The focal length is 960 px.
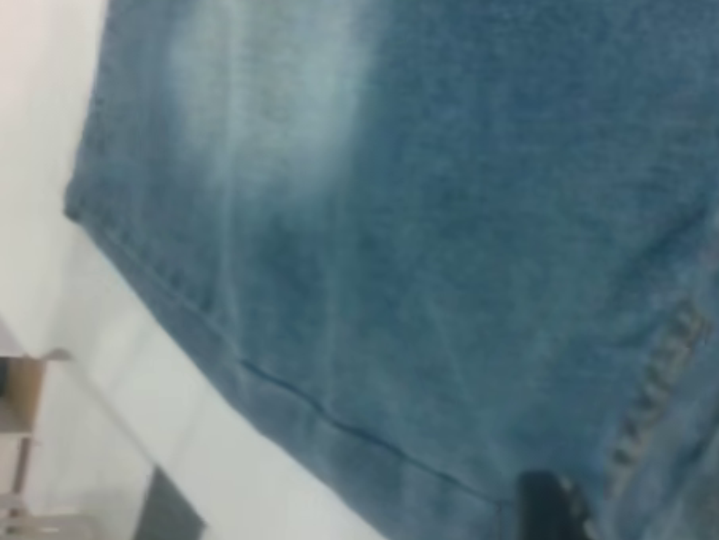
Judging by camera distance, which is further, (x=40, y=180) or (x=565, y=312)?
(x=40, y=180)

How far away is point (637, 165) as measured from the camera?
0.653 ft

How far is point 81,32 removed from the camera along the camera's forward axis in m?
0.514

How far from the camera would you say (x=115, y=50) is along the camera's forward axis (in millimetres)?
471

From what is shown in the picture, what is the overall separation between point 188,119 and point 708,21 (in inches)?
9.84

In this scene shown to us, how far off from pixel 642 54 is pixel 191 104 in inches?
9.12

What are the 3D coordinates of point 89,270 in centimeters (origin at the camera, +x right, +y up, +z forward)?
(-13.0, 0.0, 47.4)

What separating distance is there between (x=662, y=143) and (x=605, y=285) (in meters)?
0.031

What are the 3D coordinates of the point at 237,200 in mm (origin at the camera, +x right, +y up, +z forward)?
(-44, 25, 351)

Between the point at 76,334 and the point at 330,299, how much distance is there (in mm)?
231

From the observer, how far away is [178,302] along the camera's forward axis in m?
0.388

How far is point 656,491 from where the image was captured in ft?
0.560

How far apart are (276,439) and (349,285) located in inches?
2.31

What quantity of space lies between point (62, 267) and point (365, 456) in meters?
0.288

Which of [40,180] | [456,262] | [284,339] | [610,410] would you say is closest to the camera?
[610,410]

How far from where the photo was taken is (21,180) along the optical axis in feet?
1.886

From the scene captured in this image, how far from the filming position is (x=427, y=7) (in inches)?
10.54

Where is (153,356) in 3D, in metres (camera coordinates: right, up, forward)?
(-0.086, -0.036, 0.404)

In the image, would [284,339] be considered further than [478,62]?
Yes

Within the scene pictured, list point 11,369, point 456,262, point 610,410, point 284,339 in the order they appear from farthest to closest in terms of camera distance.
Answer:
1. point 11,369
2. point 284,339
3. point 456,262
4. point 610,410

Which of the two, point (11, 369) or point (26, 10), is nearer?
point (26, 10)

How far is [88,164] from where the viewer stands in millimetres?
486

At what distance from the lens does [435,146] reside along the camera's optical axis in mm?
259
